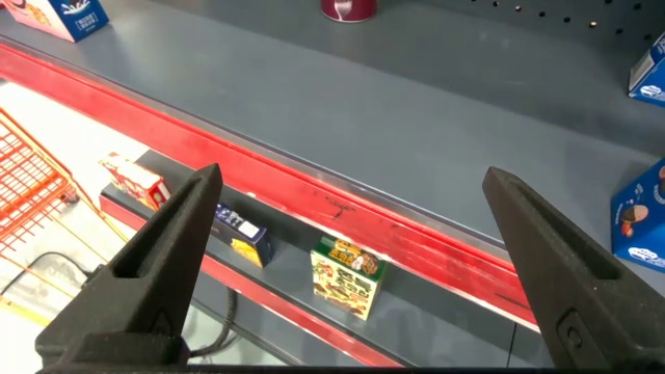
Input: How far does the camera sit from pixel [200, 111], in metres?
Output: approx. 0.301 metres
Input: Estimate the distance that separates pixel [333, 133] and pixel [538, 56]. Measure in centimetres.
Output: approx. 24.3 centimetres
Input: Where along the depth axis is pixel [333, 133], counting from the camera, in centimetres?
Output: approx. 29.1 centimetres
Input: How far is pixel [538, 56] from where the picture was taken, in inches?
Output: approx. 14.1 inches
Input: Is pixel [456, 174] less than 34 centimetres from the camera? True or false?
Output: true
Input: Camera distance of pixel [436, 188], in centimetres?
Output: approx. 26.1 centimetres
